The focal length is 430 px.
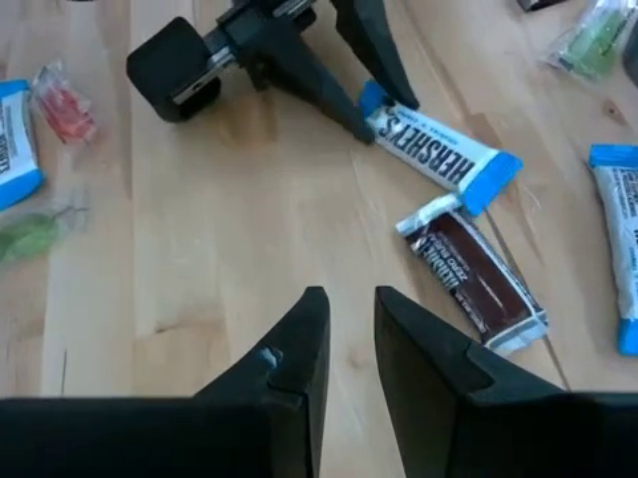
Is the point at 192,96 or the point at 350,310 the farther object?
the point at 192,96

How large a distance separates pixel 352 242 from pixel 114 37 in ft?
0.763

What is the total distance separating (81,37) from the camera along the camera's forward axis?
1.000 ft

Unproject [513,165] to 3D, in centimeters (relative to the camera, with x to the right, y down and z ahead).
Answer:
(9.4, -3.6, 20.8)

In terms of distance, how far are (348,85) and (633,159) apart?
0.490ft

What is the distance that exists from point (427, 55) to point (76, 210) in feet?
0.721

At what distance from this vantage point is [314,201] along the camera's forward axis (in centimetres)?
22.1

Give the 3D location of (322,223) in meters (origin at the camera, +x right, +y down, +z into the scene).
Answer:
(0.002, -0.008, 0.215)

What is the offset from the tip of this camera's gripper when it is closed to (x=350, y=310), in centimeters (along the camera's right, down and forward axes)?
(0.3, 1.4, 8.5)

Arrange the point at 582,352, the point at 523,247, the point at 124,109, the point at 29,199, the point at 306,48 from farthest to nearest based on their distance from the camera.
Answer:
the point at 124,109
the point at 29,199
the point at 306,48
the point at 523,247
the point at 582,352

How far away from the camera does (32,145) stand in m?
0.256

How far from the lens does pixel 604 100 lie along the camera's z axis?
0.226 m

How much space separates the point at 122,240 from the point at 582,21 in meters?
0.277

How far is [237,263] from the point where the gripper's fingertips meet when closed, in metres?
0.114

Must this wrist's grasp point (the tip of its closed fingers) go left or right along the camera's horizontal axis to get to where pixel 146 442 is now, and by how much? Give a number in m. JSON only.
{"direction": "left", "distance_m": 0.025}

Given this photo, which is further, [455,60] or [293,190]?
[455,60]

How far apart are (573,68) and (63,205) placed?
0.290 meters

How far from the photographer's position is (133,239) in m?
0.225

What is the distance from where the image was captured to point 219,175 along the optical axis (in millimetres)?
236

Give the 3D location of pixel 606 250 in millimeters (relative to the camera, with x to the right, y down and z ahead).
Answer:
(128, 5, 191)

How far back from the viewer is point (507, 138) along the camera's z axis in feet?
0.732

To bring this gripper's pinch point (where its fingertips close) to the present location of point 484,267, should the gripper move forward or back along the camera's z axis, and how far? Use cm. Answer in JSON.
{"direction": "forward", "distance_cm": 7.5}

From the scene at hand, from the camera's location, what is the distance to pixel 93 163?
0.824 ft

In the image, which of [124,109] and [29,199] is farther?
[124,109]

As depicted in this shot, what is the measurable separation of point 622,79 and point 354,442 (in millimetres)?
233

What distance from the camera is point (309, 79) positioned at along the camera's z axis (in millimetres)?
222

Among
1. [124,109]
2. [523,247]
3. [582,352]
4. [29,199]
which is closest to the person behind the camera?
[582,352]
